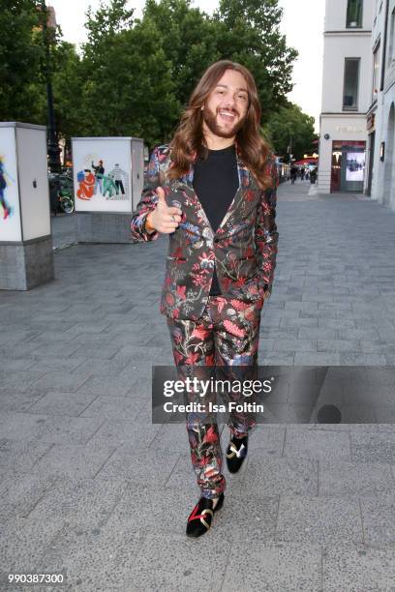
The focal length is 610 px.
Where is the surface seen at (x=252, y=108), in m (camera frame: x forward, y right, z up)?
(2.77, 0.25, 0.86)

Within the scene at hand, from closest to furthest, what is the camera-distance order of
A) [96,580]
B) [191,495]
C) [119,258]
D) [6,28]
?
[96,580]
[191,495]
[119,258]
[6,28]

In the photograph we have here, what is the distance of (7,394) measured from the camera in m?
4.54

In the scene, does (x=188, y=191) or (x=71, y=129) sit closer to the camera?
(x=188, y=191)

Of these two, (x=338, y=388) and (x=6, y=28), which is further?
(x=6, y=28)

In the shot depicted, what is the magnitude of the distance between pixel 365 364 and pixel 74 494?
289 centimetres

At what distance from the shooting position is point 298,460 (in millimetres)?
3523

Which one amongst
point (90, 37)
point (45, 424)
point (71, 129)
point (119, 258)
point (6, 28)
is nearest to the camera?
point (45, 424)

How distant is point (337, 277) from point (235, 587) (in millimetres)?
6989

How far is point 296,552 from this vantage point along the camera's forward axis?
2666 millimetres

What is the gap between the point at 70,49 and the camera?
3200cm

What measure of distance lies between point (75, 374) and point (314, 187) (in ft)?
140

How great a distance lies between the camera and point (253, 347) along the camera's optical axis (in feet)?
9.53

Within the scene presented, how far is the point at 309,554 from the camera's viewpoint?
2654mm

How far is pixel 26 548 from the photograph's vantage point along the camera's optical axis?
2.71m

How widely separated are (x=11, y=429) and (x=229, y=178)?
2310mm

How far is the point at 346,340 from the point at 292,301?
1669mm

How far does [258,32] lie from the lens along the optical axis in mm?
40219

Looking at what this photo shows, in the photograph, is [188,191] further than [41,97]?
No

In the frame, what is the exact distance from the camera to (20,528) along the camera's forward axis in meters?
2.87

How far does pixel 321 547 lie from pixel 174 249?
4.88ft

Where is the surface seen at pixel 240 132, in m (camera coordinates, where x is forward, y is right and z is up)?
(2.78, 0.20, 0.75)

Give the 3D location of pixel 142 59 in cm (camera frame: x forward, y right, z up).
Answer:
(2745, -248, 1073)
